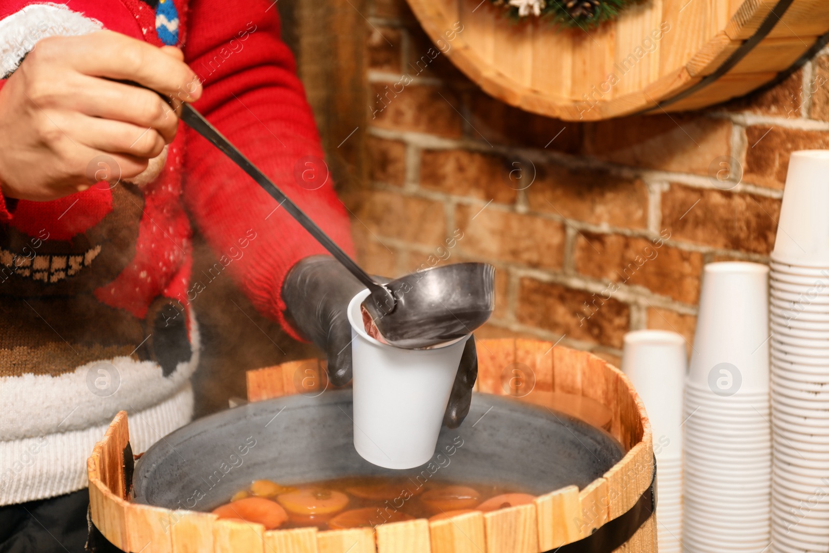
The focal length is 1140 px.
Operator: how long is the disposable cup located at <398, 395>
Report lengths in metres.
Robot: around 0.112 m
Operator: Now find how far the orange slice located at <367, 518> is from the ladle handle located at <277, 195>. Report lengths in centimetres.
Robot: It's about 22.5 cm.
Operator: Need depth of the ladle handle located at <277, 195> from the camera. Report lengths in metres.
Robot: That's 0.674 m.
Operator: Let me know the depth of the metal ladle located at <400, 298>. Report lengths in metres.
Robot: Maybe 0.685 m.
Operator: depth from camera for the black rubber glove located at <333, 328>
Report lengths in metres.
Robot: Around 0.772 m.
